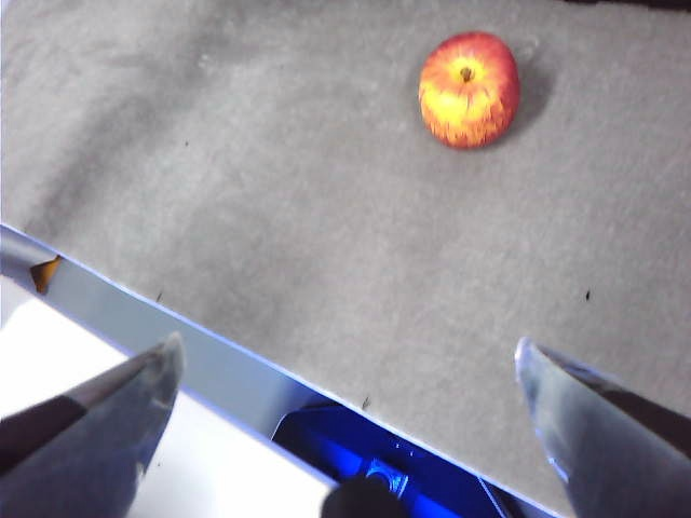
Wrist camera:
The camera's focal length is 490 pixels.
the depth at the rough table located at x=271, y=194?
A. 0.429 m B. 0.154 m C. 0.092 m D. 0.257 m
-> A. 0.429 m
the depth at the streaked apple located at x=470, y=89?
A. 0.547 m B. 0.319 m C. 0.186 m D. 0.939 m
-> B. 0.319 m
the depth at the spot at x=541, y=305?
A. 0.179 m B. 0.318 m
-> B. 0.318 m
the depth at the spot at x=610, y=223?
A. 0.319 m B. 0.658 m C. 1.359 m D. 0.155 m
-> A. 0.319 m
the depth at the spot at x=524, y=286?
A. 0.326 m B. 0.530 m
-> A. 0.326 m
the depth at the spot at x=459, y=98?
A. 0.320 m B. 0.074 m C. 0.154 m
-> A. 0.320 m
